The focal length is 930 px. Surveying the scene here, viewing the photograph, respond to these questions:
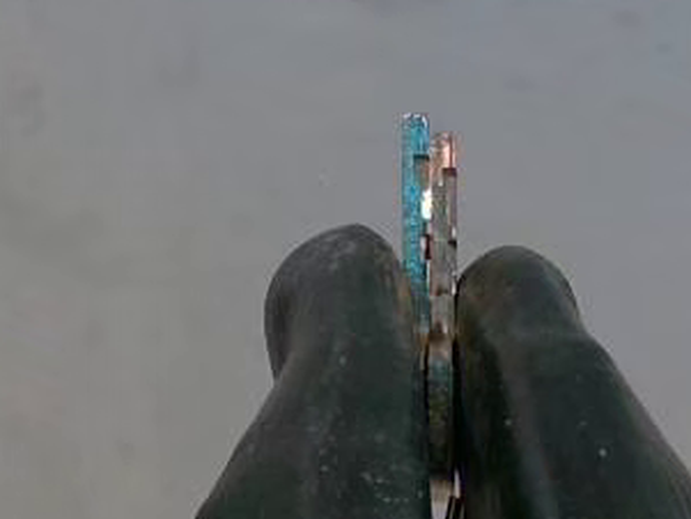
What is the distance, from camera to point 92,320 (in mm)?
643

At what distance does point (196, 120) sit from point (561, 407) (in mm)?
496

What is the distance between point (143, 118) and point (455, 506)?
1.677 feet

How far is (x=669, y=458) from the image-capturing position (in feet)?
0.222

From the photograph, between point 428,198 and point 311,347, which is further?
point 428,198

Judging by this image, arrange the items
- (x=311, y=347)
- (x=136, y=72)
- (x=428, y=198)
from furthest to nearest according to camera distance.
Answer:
(x=136, y=72)
(x=428, y=198)
(x=311, y=347)

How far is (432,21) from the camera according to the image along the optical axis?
462 millimetres

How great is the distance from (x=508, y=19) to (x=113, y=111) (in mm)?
256

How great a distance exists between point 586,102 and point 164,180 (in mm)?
263

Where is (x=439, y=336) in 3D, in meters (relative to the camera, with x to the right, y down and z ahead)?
(0.009, 0.007, 0.090)

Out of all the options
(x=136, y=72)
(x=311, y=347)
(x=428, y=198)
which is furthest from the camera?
(x=136, y=72)

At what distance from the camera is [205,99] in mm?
537

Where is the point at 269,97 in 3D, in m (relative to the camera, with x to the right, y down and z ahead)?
(-0.043, -0.091, 0.517)

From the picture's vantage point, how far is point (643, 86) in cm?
42.6

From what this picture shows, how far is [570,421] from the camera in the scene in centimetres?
6.8

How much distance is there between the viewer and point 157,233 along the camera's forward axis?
587 millimetres

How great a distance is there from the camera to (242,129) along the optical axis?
20.96 inches

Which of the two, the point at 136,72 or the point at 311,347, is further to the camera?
the point at 136,72

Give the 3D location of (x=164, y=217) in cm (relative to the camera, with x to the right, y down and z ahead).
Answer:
(-11.4, -2.7, 58.1)

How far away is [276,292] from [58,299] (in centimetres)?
59.4

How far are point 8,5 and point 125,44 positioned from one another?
0.307 feet

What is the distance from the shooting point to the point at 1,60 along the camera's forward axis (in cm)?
60.2
